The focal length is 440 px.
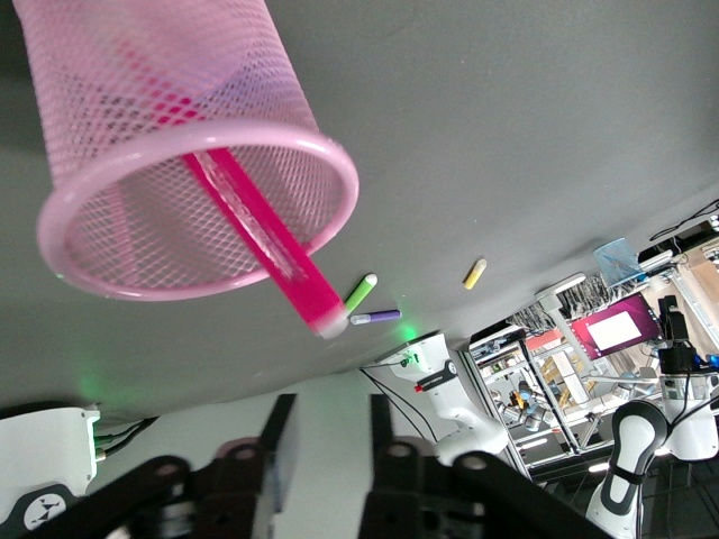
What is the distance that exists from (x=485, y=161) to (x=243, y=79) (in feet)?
1.00

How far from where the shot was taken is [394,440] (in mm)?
124

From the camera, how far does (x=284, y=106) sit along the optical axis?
11.8 centimetres

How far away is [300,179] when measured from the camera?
0.14m

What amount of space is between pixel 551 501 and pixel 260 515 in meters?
0.06

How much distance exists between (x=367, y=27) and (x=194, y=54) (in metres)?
0.12

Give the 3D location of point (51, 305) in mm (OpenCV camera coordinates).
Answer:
(-231, 23, 319)

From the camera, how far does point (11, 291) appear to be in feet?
0.93

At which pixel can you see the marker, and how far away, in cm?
[264, 240], 12.6 cm

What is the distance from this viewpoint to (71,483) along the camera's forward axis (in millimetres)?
509

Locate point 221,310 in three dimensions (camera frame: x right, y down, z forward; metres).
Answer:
(-0.150, 0.039, 0.463)

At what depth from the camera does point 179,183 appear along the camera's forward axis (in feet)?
0.47

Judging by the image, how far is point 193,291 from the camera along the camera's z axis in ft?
0.52

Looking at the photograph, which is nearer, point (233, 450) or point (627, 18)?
point (233, 450)

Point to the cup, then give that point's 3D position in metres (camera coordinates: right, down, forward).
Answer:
(136, 101), at (-0.053, -0.040, 0.100)

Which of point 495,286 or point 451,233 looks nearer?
point 451,233

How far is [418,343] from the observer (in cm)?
129.2

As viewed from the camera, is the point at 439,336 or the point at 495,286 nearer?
the point at 495,286

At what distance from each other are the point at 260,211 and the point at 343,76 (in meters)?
0.13
